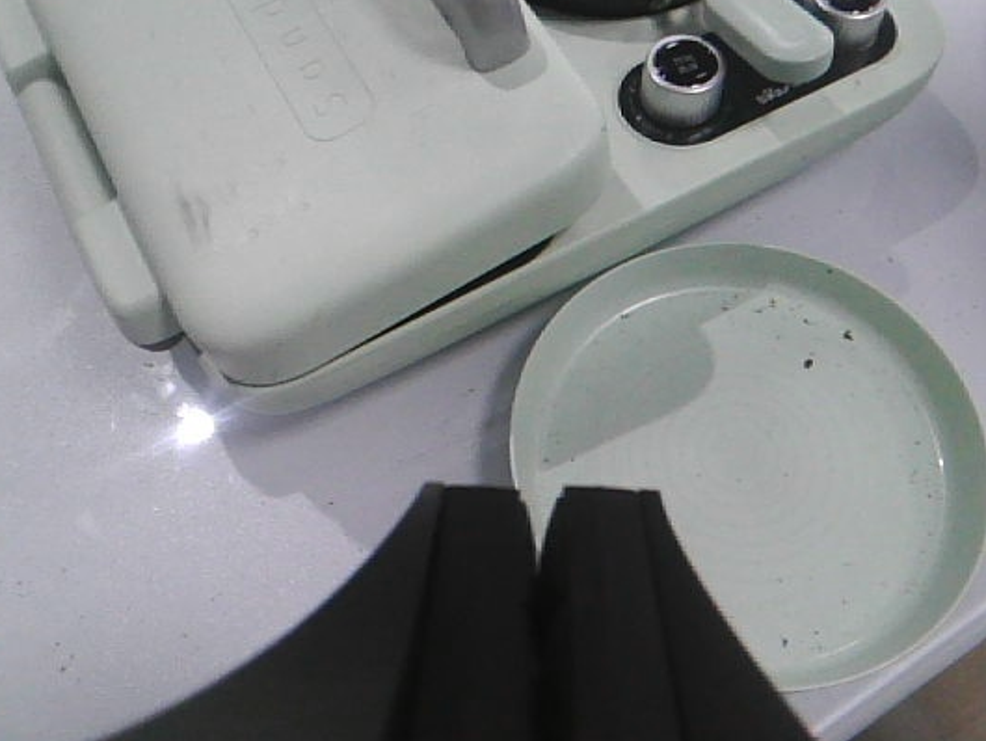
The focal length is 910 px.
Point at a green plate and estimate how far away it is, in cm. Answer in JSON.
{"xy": [914, 555], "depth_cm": 35.0}
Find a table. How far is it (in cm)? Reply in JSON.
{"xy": [75, 498], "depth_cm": 36.7}
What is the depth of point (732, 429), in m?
0.376
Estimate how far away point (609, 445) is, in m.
0.373
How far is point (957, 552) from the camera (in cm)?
34.4
